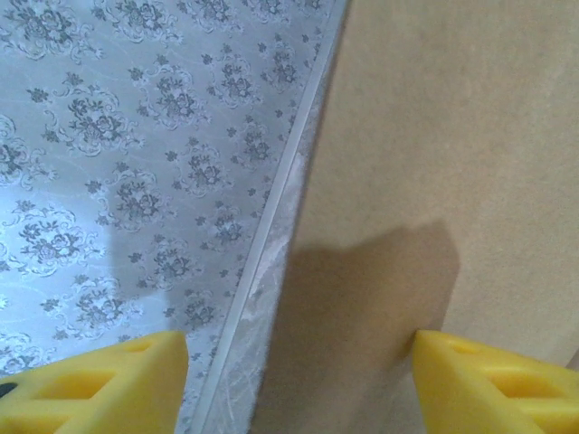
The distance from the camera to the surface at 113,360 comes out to 74 mm.
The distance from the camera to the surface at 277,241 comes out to 458 mm.
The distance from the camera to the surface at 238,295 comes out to 474 mm.
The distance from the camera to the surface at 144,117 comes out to 357 mm.
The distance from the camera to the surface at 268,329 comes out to 432 mm.
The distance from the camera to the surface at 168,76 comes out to 367 mm.
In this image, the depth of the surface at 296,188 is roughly 461 mm.
